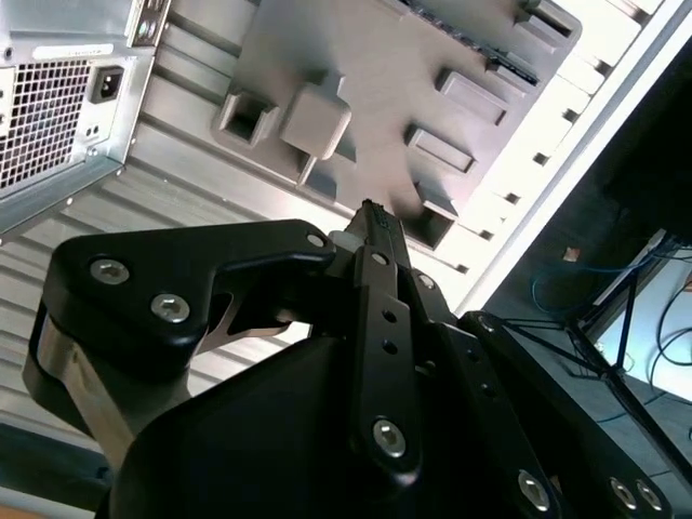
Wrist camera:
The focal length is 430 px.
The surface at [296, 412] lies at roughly 0.071 m from the camera.
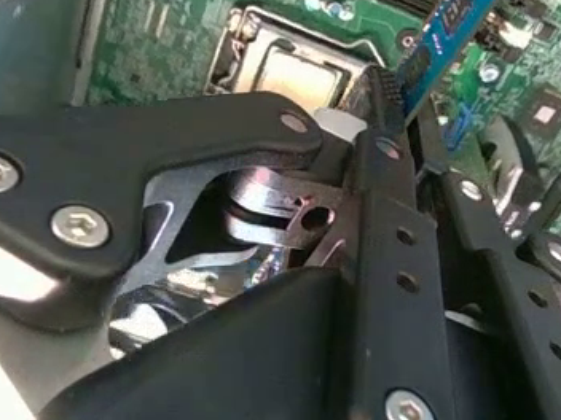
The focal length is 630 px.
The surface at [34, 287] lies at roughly 0.073 m from the camera.
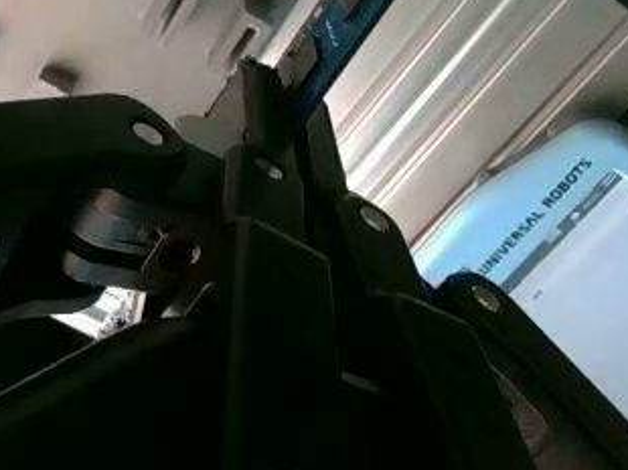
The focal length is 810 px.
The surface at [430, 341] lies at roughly 0.101 m from the camera.
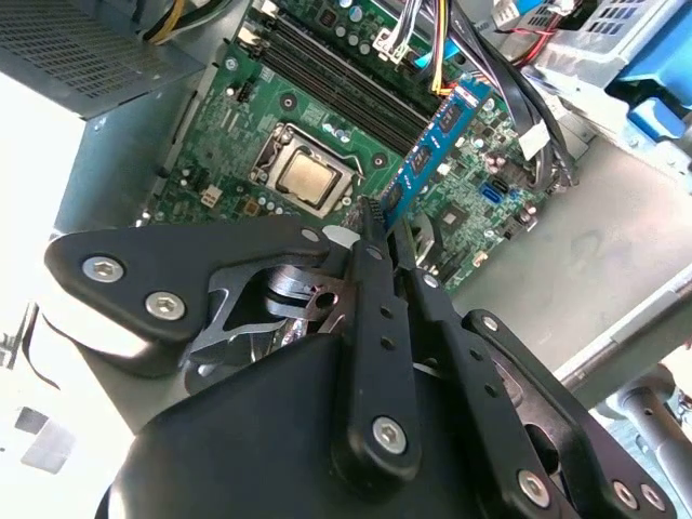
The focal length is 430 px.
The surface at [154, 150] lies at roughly 0.282 m from the camera.
